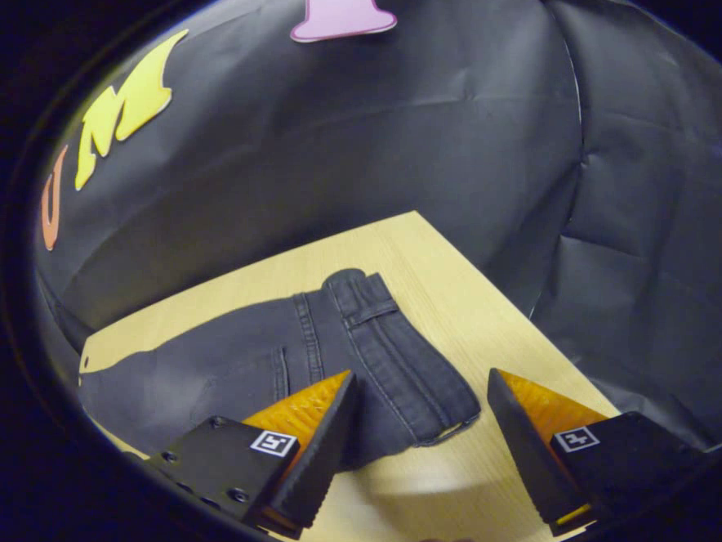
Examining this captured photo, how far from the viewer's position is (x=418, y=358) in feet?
0.580

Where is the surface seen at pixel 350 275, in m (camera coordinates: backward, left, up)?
(-0.302, 0.012, -0.006)

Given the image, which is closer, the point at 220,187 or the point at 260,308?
the point at 260,308

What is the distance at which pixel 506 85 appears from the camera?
29.7 centimetres

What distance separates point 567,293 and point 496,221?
1.259 feet

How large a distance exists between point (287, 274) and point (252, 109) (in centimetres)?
28.8

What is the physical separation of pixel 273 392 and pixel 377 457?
0.331ft

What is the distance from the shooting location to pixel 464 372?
0.164m

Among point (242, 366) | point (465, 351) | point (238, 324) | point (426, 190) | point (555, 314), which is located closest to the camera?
point (465, 351)

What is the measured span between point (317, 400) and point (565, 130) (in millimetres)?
625

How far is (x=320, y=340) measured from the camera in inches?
8.77

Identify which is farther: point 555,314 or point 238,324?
point 555,314

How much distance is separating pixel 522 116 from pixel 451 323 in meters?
0.444

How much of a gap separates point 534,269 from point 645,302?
35.9cm

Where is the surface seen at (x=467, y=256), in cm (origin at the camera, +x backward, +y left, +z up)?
(-48.7, -21.0, 3.3)

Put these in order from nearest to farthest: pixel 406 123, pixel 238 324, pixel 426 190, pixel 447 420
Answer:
pixel 447 420 → pixel 238 324 → pixel 406 123 → pixel 426 190

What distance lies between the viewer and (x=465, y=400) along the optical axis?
138 millimetres

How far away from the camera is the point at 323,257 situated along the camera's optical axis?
15.00 inches

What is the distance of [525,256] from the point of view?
1.732ft

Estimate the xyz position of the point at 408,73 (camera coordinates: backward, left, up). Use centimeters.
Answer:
(-29.5, -4.9, 35.1)

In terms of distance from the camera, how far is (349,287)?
0.870 feet

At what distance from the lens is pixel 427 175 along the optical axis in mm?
412

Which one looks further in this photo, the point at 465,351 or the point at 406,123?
the point at 406,123
